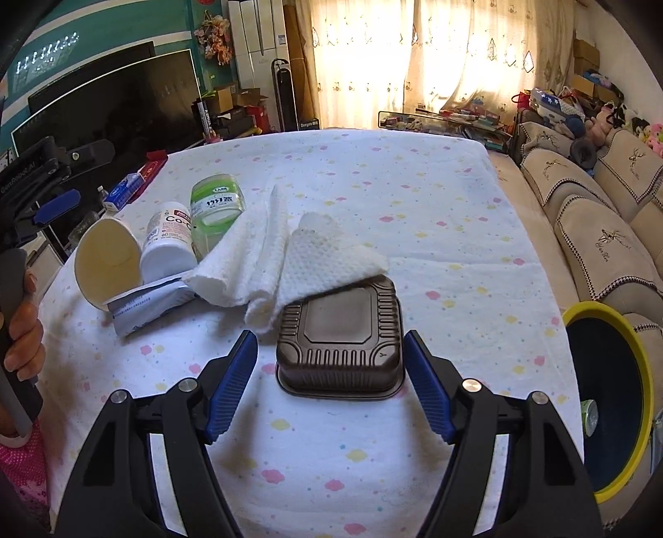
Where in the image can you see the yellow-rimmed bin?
(609, 397)

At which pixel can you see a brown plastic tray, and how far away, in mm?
[340, 337], 114 mm

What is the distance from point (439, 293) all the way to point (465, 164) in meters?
0.21

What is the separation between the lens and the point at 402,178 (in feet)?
0.87

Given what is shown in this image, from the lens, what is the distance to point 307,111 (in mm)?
2330

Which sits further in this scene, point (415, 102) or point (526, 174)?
point (415, 102)

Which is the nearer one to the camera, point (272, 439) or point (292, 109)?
point (272, 439)

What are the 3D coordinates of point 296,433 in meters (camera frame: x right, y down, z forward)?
(-0.017, 0.082, 0.109)

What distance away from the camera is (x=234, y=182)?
206 millimetres

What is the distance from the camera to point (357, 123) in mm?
2422

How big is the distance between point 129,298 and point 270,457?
0.14 m

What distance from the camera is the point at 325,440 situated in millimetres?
105

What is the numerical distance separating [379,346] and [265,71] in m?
2.63

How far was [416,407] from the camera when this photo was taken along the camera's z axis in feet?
0.37

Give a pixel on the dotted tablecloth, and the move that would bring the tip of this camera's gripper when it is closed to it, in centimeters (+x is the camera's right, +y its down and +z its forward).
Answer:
(414, 198), offset (8.4, -10.9, 10.9)

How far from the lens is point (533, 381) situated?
0.11m

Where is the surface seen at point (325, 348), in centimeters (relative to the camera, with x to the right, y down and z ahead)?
(-0.2, 3.5, 11.2)

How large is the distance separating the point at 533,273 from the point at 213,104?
222.6 cm

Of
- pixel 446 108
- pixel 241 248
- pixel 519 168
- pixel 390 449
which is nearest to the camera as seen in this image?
pixel 390 449

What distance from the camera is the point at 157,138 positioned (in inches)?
52.60
